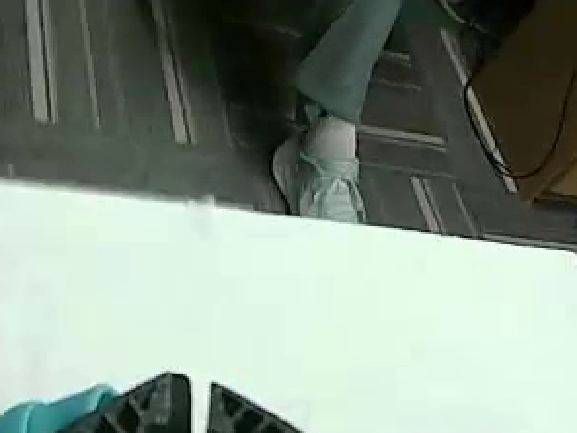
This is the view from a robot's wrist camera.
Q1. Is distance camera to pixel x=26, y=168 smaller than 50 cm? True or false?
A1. false

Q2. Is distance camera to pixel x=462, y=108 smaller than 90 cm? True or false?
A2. false

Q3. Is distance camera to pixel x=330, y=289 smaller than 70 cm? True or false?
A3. true

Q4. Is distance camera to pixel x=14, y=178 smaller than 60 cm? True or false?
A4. false

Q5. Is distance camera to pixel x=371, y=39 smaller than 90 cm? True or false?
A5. false

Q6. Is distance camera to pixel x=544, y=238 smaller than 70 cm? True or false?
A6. false

